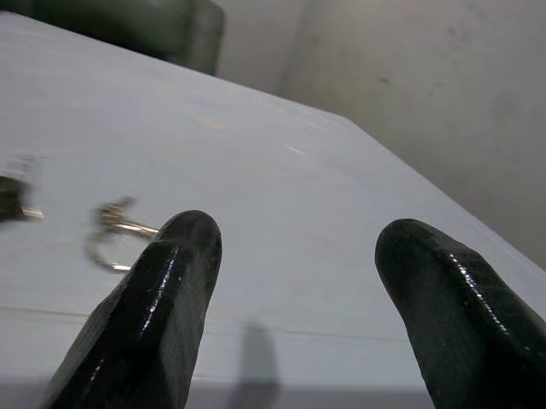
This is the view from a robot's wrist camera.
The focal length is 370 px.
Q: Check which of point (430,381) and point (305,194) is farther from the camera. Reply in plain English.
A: Point (305,194), I'd say.
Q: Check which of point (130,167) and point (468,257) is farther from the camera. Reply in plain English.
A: Point (130,167), I'd say.
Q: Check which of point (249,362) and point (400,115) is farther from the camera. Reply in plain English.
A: Point (400,115), I'd say.
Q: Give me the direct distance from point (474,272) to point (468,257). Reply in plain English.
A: Best guess: 0.5cm.
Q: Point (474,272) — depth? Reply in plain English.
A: It's 6.9cm away.
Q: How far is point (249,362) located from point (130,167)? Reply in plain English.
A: About 19.7cm, straight-line.
